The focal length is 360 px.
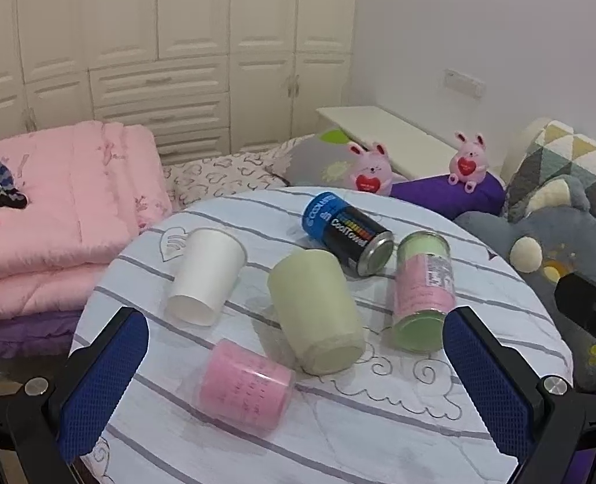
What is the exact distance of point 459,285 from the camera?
0.42 metres

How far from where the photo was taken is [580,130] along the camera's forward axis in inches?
34.43

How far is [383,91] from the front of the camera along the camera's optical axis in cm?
184.2

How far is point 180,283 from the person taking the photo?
334 millimetres

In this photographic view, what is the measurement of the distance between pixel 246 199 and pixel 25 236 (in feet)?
1.88

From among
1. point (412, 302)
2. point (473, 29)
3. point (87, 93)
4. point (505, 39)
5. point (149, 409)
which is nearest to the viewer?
point (149, 409)

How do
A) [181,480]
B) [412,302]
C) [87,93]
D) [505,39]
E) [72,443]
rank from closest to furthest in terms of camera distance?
1. [72,443]
2. [181,480]
3. [412,302]
4. [505,39]
5. [87,93]

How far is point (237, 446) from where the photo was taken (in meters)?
0.25

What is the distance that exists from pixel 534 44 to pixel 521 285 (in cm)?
106.5

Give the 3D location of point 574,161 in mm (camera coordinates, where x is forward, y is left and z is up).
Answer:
(779, -799, 207)

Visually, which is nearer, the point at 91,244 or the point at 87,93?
the point at 91,244

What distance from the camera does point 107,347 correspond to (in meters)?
0.09

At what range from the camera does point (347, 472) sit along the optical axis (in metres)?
0.24

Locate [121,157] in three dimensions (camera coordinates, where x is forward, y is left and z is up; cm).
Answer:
(113.7, 62.9, 29.0)

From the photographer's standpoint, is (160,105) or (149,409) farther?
(160,105)

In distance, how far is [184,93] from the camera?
1.78m

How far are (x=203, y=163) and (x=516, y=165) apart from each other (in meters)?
1.31

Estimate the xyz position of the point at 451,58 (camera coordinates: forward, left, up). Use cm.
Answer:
(132.6, -69.0, 79.7)

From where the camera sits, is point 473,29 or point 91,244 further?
point 473,29

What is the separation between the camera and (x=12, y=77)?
1291 mm

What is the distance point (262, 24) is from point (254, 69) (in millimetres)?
271

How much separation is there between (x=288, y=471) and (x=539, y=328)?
1.082 feet

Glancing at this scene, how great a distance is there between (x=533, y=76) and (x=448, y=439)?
127.6cm
